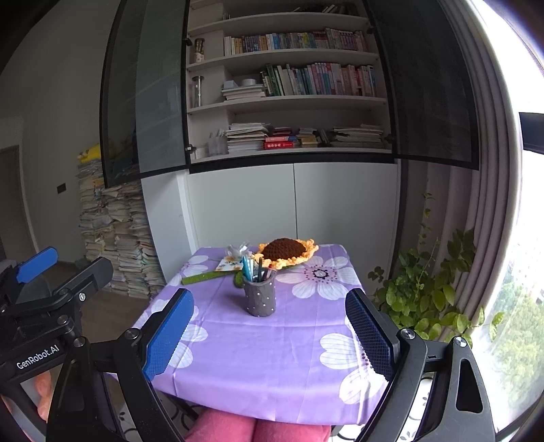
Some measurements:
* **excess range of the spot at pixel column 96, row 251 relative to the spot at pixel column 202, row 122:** 311 millimetres
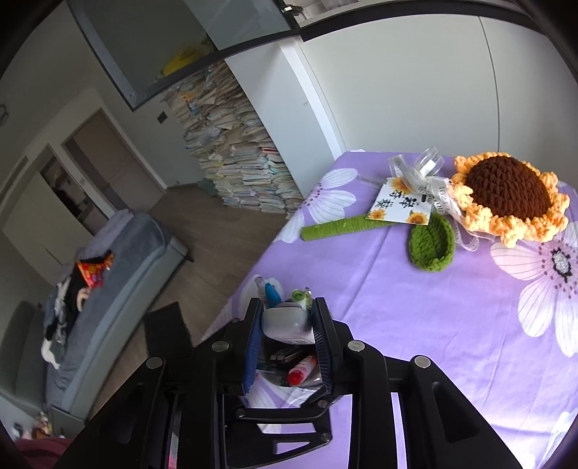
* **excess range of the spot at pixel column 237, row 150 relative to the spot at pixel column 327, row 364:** 1049 millimetres
